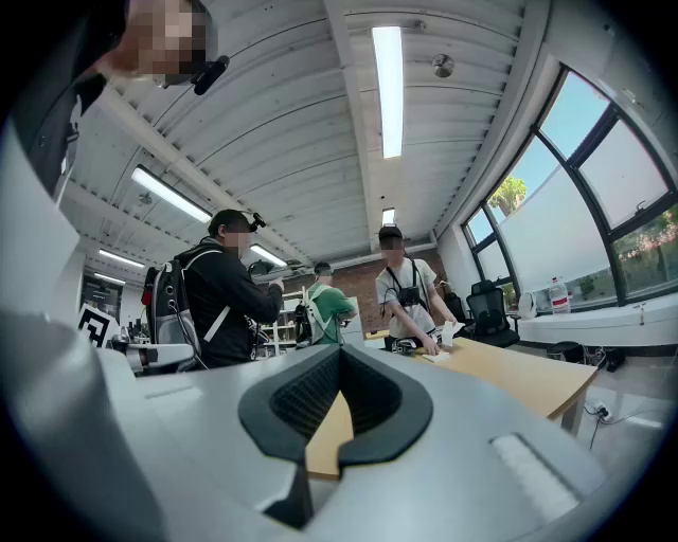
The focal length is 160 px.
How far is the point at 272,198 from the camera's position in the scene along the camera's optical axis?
2.181 metres

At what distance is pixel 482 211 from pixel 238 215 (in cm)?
377.2

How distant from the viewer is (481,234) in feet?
8.707

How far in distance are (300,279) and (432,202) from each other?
397.7 cm

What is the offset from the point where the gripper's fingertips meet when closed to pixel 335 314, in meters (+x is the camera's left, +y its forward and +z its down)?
(0.062, 1.309, 0.392)

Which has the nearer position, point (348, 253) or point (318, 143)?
point (318, 143)

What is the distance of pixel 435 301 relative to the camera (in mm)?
1052

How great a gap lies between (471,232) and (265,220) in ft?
14.046

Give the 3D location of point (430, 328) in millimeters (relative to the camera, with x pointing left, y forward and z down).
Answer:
(-649, 1052, 464)

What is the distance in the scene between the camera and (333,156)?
5.581 feet

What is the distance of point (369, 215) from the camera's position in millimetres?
2687

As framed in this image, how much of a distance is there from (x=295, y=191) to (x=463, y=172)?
2744mm

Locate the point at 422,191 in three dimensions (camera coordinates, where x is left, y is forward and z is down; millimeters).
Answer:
(-1398, 2500, -1328)

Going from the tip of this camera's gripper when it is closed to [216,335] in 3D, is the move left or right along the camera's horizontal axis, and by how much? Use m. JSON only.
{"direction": "left", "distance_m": 0.466}

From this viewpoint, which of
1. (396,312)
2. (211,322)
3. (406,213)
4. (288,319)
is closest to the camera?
(211,322)

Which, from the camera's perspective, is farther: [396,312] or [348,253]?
[348,253]

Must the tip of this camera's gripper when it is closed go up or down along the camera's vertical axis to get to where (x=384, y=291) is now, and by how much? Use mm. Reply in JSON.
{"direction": "down", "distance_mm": 131}

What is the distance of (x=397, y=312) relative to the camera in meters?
1.035

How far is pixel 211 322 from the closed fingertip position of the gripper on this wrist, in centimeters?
63.7

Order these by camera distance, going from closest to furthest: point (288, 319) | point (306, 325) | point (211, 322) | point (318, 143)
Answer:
point (211, 322) < point (306, 325) < point (318, 143) < point (288, 319)

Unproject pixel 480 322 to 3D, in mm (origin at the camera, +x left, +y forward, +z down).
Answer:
(-1807, 1651, 741)

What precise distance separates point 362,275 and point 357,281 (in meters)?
0.212

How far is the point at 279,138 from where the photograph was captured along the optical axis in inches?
53.16

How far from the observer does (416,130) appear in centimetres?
142.8

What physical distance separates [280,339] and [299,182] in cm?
414.1

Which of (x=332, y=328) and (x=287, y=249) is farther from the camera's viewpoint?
(x=287, y=249)

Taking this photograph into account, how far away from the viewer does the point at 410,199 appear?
269.7 cm
